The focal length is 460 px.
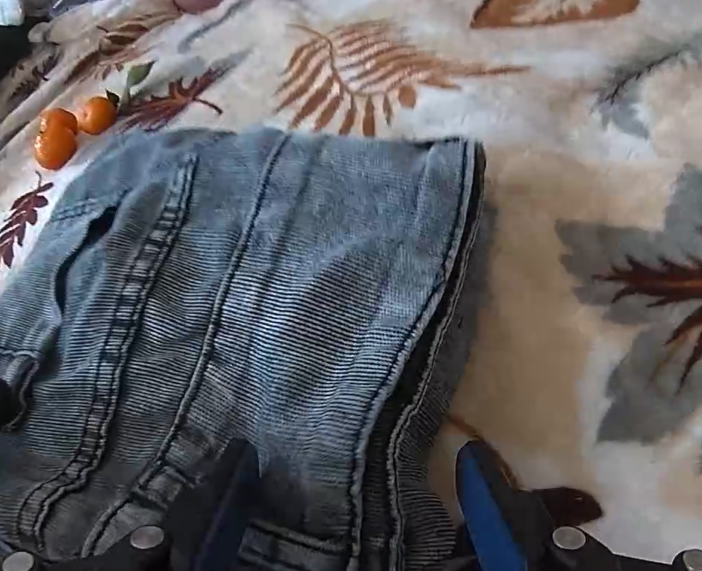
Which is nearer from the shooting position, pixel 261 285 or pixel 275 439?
pixel 275 439

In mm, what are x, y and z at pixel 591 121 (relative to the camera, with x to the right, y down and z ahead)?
(121, -86, 201)

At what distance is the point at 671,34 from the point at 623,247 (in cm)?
22.2

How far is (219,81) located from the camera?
315 millimetres

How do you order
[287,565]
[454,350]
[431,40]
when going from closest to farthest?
[287,565] → [454,350] → [431,40]

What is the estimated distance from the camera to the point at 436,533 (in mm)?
108

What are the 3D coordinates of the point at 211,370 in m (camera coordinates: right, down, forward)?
(-0.042, 0.025, 0.131)

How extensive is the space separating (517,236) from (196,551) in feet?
0.49

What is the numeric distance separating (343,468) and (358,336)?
0.121 feet

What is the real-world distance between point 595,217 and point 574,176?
0.82 inches

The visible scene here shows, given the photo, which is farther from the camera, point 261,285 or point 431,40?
point 431,40

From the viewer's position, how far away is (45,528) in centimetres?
9.9

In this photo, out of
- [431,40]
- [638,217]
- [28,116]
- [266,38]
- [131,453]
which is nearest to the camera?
[131,453]

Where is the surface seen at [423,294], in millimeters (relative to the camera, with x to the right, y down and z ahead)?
(21, 2, 131)

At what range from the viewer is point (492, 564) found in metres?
0.07

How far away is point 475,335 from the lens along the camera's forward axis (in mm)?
156

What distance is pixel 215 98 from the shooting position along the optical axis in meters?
0.30

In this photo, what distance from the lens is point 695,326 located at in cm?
13.8

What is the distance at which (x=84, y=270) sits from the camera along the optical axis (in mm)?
156

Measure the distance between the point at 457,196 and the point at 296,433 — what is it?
85 mm

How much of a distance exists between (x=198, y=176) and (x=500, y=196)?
4.63 inches

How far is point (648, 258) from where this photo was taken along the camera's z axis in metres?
0.16

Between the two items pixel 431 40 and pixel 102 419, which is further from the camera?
pixel 431 40
